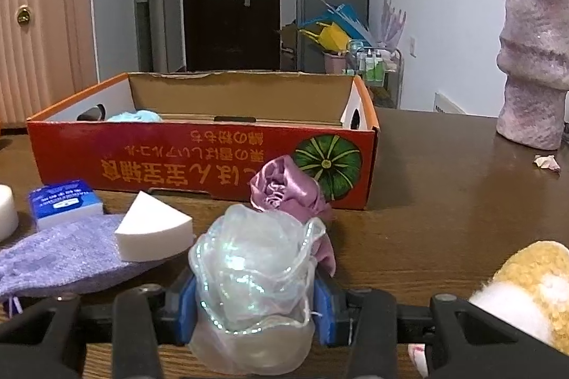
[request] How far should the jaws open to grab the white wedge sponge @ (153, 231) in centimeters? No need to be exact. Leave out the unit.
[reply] 4
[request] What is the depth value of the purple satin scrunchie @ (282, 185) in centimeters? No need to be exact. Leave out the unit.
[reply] 26
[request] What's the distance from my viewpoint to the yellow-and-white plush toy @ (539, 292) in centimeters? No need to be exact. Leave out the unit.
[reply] 14
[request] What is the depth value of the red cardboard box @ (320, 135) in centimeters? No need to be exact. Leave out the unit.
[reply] 29
